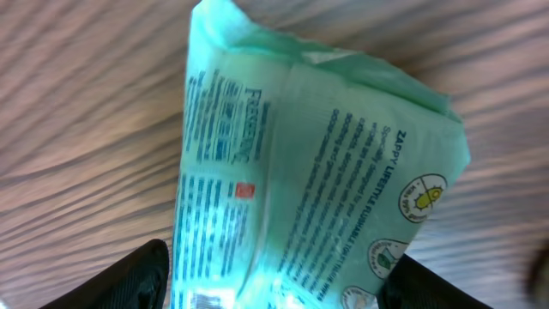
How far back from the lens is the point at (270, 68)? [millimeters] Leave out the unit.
85
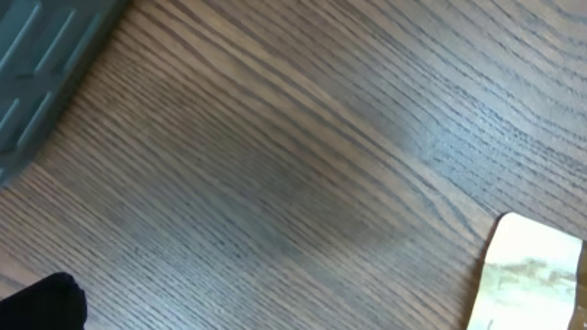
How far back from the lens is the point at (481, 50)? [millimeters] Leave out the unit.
214
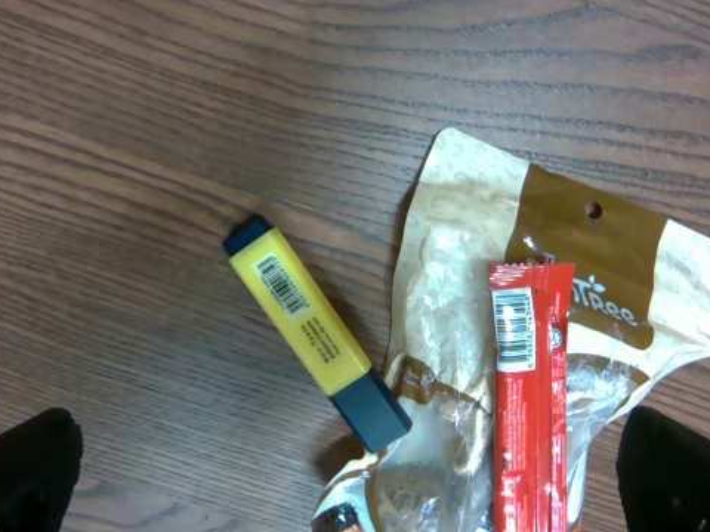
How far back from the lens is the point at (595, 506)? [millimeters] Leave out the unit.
256
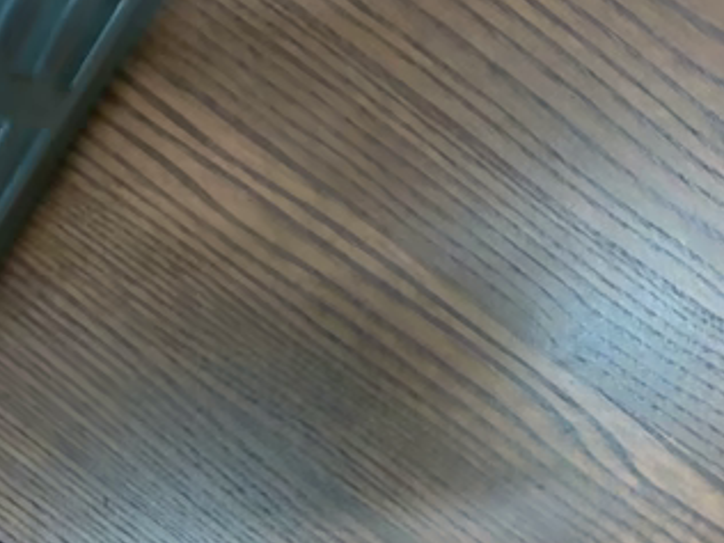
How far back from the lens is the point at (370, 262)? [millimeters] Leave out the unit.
228
